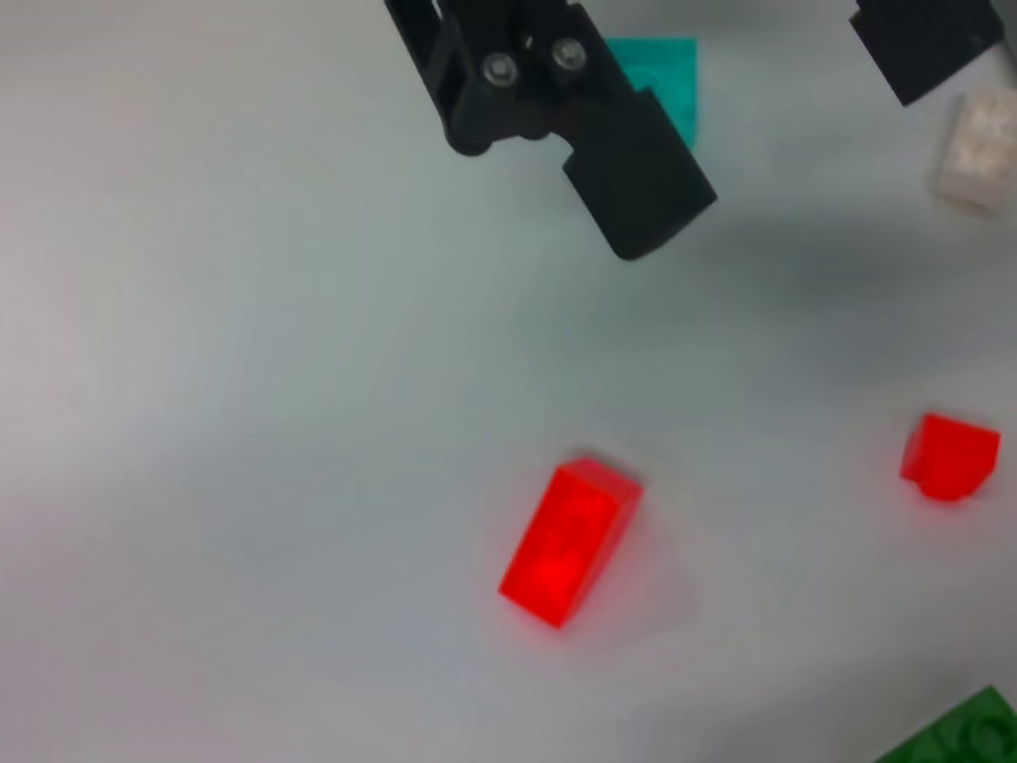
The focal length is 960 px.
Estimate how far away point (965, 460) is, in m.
0.203
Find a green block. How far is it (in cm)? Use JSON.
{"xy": [976, 732], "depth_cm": 18.3}
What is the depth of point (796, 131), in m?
0.262
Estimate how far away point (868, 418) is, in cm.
22.3
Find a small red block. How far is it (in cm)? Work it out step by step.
Position in the image: (588, 504)
Endpoints: (531, 612), (606, 467)
Apparent size = sqrt((606 - 531)^2 + (612 - 467)^2) = 163 px
Actual size: about 3.7 cm
Depth = focal length * actual size / apparent size = 960 * 3.7 / 163 = 21.8 cm
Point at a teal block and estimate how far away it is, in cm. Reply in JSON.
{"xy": [658, 64], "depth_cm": 26.0}
